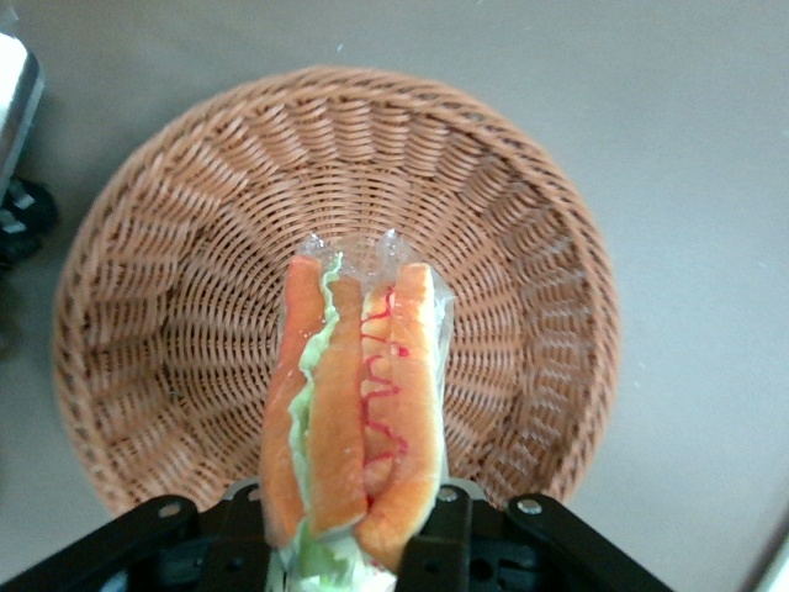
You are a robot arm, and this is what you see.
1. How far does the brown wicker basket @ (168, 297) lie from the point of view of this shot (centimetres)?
27.6 centimeters.
